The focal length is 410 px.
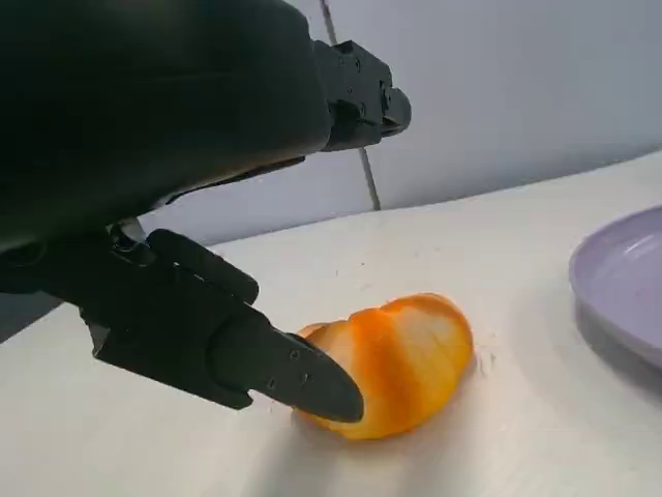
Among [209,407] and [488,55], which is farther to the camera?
[488,55]

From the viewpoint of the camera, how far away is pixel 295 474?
201 mm

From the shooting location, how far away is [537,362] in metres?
0.229

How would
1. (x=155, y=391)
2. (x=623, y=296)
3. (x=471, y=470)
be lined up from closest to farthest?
1. (x=471, y=470)
2. (x=623, y=296)
3. (x=155, y=391)

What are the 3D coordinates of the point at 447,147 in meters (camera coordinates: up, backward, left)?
(0.125, -0.496, -0.135)

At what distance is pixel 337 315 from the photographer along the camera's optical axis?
338mm

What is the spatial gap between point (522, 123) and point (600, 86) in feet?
0.271

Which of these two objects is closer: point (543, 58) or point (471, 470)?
point (471, 470)

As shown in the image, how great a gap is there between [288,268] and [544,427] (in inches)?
12.72

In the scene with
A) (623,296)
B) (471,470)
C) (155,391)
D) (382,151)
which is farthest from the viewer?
(382,151)

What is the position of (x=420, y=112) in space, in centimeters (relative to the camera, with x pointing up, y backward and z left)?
(16.3, -48.0, -9.9)

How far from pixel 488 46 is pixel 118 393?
48.6 cm

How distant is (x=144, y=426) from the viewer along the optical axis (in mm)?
269

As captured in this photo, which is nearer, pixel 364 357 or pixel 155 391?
pixel 364 357

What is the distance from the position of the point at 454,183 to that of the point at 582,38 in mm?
199

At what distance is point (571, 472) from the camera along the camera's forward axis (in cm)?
16.4

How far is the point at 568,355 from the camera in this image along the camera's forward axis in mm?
227

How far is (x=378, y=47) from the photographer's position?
456mm

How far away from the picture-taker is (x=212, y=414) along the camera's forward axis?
26.2cm

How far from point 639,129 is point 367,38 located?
320 millimetres

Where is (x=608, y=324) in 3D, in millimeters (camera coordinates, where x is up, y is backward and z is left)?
(-36, -195, -132)

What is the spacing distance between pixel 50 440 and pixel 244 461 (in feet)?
0.540

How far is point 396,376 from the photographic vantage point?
7.36 inches
